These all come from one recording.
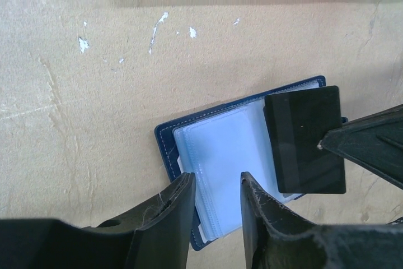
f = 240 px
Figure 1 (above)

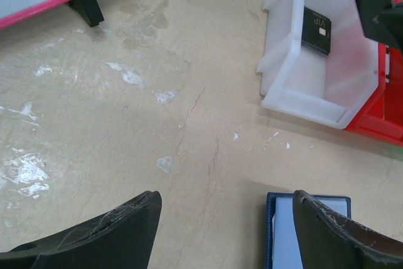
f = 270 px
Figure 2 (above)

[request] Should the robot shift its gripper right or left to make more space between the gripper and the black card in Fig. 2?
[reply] Left.
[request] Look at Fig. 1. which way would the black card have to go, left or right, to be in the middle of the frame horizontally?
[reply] Left.
